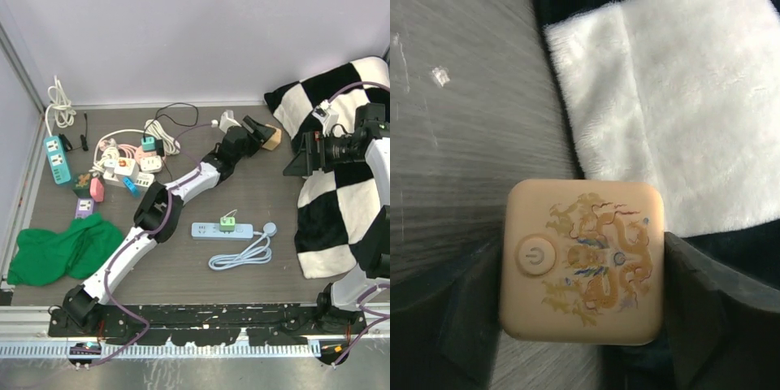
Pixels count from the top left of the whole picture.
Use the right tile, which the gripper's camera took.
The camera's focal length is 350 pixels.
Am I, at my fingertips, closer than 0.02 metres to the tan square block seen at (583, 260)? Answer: no
